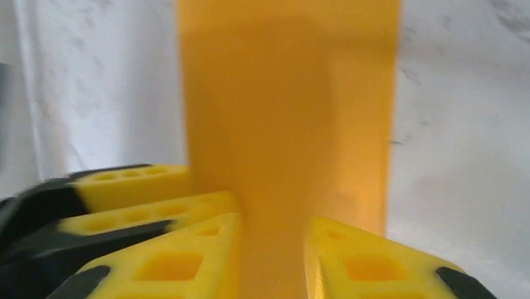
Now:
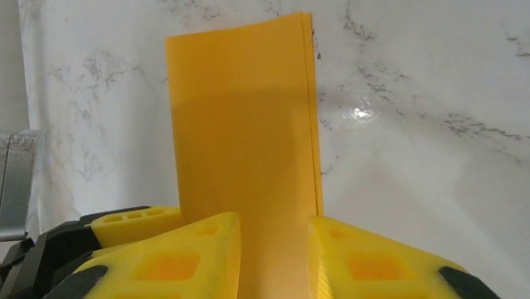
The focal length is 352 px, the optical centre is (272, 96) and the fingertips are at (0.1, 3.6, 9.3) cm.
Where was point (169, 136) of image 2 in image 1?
[176, 75]
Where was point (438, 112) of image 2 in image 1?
out of view
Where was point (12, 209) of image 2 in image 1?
out of view
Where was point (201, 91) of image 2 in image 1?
[221, 18]
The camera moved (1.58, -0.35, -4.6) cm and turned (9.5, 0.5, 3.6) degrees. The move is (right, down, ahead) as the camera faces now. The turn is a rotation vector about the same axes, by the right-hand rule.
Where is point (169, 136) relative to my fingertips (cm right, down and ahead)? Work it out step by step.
In image 1: (176, 75)
Lens distortion: small
With the camera's turn undone = (176, 75) rotated by (-9.5, -0.5, -3.6) degrees = (173, 140)
Shift in x = 173 - 169 = 4 px, too small to triangulate
Estimated depth ≈ 23.6 cm
Right of the camera = (x - centre x) × depth / focal length = (169 - 272) × 23.6 / 352 = -6.9 cm
Down from the camera = (y - centre y) × depth / focal length = (136 - 96) × 23.6 / 352 = 2.7 cm
From the fingertips = (right, down, depth) - fingertips = (-6.9, 2.7, 23.6) - (0.1, 3.6, 9.3) = (-7.0, -0.9, 14.3) cm
Would the fingertips close on that exact spot? no
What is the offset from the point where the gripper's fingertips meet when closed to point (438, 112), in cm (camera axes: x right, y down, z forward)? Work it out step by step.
In image 1: out of view, so can't triangulate
Estimated depth ≈ 11.2 cm
Right of the camera = (x - centre x) × depth / focal length = (438 - 272) × 11.2 / 352 = 5.3 cm
Down from the camera = (y - centre y) × depth / focal length = (112 - 96) × 11.2 / 352 = 0.5 cm
From the fingertips = (right, down, depth) - fingertips = (5.3, 0.5, 11.2) - (0.1, 3.6, 9.3) = (5.2, -3.1, 1.9) cm
Would the fingertips close on that exact spot? no
